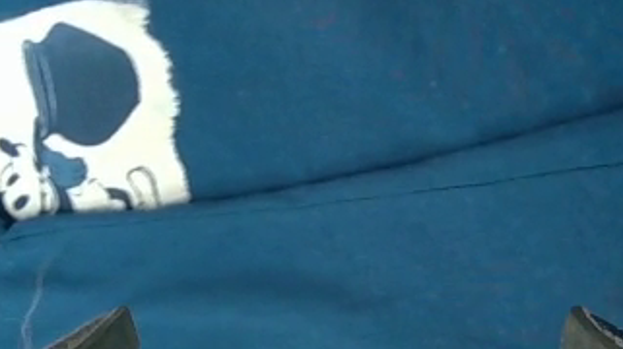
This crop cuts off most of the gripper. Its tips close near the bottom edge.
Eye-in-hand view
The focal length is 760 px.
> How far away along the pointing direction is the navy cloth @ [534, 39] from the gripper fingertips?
122 millimeters
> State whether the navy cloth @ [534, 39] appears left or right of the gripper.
right
